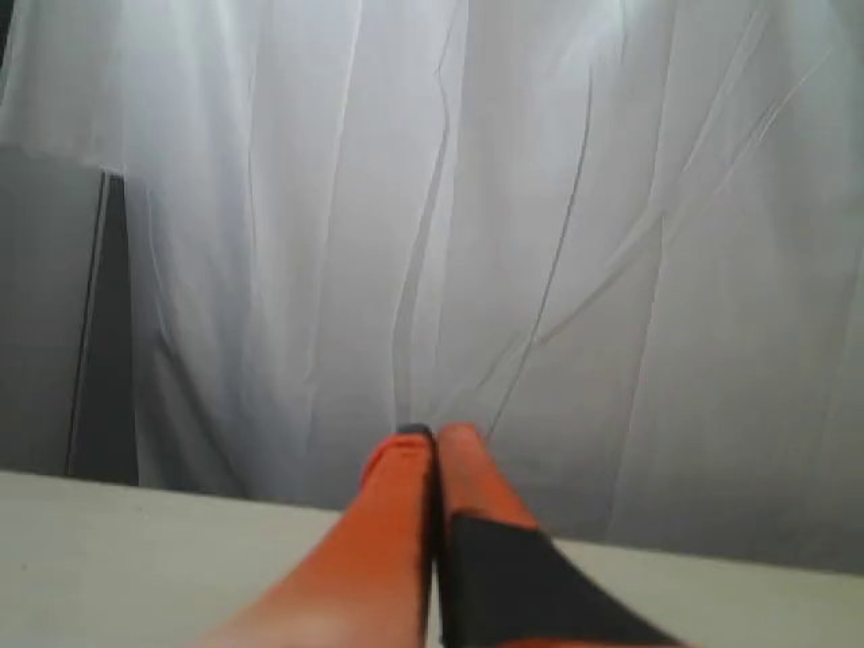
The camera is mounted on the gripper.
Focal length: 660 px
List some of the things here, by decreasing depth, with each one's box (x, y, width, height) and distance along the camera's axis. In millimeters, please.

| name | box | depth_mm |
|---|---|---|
| gray panel | [0, 147, 101, 327] | 861 |
| white fabric curtain | [0, 0, 864, 570] | 812 |

